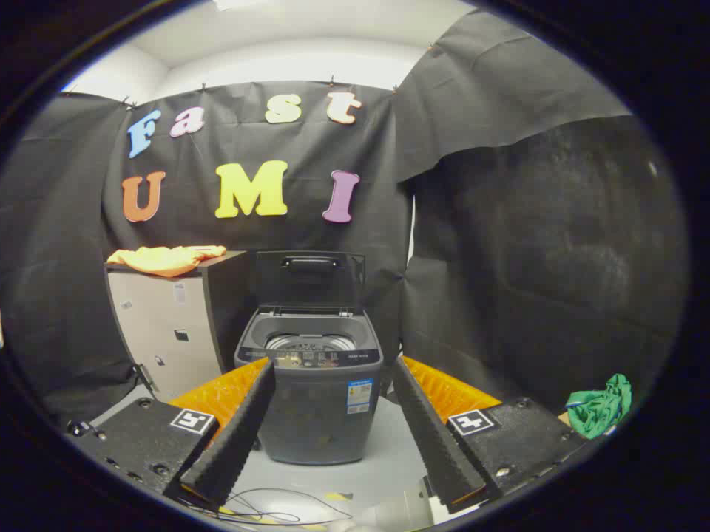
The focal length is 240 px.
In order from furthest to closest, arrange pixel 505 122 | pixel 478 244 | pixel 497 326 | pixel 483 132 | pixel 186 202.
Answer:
pixel 186 202
pixel 478 244
pixel 497 326
pixel 483 132
pixel 505 122

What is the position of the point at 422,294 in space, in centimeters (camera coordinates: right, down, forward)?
(30.4, 14.5, 103.1)

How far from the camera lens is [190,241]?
0.984 metres

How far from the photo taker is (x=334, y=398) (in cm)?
52.1

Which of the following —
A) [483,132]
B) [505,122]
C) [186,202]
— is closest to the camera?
[505,122]

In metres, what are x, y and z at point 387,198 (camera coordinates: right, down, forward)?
(0.163, -0.376, 1.109)

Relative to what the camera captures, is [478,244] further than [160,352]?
Yes

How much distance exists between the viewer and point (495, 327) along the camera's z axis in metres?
0.643

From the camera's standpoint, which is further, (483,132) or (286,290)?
(286,290)

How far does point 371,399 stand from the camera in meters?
0.558

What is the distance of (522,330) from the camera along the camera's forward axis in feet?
1.736

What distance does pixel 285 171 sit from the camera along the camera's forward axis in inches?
40.44

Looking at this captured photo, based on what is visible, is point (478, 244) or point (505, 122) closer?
point (505, 122)

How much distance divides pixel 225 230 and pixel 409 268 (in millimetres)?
911

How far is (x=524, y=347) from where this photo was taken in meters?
0.514

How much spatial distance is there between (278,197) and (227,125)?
0.582 m

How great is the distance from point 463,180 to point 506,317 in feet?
1.748

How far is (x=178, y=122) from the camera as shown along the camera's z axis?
79.1cm

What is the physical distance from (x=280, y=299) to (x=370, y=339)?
0.339 meters

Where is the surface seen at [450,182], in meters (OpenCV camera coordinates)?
(0.363, -0.356, 0.793)

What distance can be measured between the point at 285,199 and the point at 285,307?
613 millimetres

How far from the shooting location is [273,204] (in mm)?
1052

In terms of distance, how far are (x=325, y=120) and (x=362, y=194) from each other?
0.512 metres
